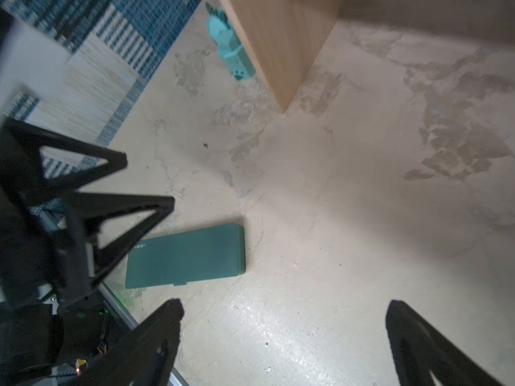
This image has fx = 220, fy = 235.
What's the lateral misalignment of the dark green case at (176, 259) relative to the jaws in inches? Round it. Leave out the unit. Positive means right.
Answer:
-6
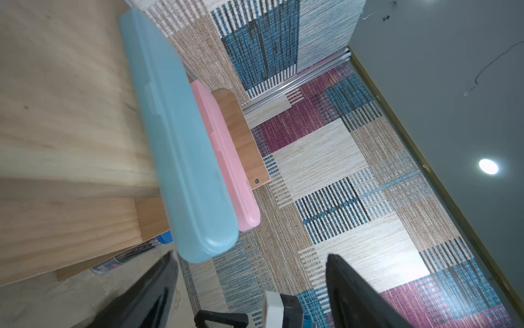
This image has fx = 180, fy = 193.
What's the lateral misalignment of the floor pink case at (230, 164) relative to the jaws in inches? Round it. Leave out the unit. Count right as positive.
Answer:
-1
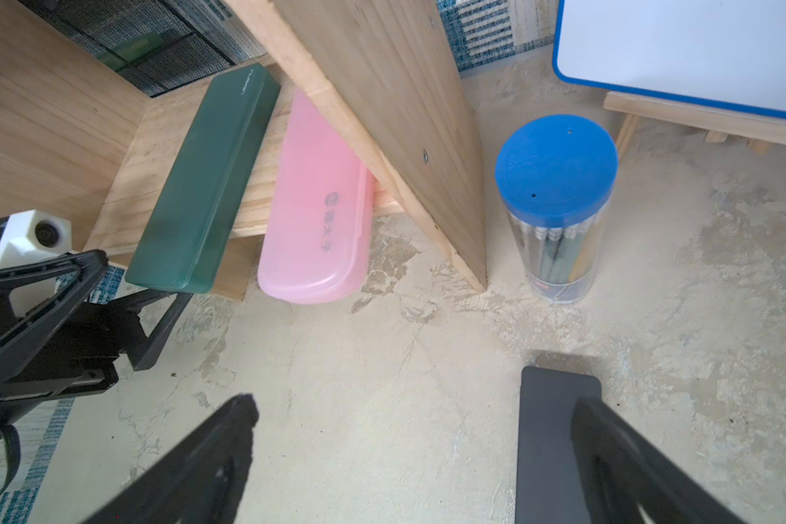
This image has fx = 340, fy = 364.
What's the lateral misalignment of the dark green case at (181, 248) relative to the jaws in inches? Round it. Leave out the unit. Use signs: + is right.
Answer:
-7
